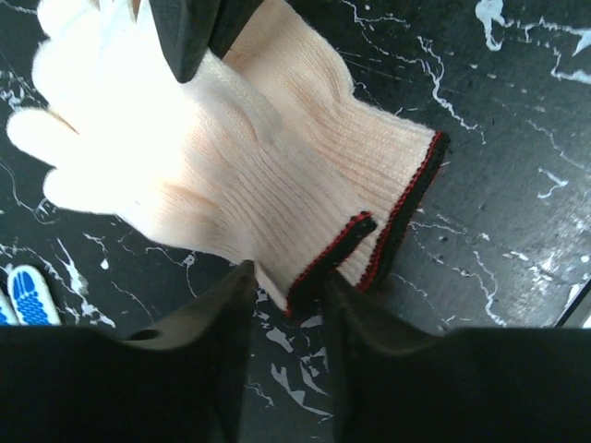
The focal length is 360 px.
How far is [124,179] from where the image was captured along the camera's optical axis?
0.170 meters

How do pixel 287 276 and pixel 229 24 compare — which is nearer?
pixel 229 24

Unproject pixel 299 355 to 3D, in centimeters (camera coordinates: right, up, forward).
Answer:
(0.5, -6.1, 17.0)

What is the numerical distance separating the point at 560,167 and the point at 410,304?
7.6 cm

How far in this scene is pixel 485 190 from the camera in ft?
0.458

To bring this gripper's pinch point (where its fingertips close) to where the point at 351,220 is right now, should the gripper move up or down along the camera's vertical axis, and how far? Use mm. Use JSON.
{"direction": "up", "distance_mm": 20}

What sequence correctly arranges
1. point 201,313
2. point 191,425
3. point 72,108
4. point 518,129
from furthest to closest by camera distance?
point 72,108, point 518,129, point 201,313, point 191,425

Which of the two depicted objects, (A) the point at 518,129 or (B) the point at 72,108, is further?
(B) the point at 72,108

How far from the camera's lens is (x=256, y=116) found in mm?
131

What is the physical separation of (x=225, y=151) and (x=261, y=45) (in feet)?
0.171

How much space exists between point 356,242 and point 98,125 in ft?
0.446

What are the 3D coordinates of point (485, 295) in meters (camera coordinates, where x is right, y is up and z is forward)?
(0.078, -0.028, 0.142)

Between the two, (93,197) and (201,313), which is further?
(93,197)

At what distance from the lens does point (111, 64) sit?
159 millimetres

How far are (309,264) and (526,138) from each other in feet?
0.308

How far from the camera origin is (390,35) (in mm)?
148

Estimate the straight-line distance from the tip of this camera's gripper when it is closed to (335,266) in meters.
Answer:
0.022

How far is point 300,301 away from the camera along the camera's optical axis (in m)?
0.146

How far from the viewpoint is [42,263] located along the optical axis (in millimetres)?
224

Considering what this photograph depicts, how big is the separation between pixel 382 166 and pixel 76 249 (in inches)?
7.16

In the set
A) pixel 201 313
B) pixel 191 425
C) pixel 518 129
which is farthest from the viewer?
pixel 518 129

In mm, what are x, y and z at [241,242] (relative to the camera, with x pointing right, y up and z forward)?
(-20, -7, 151)

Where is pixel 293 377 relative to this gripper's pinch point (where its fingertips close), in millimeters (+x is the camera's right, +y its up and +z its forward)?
(3, -54, 22)

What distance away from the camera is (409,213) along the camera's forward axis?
146 millimetres

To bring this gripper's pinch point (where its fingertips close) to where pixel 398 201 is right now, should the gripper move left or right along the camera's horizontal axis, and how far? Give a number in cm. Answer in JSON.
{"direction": "right", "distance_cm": 4.3}

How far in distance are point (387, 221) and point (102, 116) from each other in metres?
0.140

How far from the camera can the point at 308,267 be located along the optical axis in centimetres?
13.9
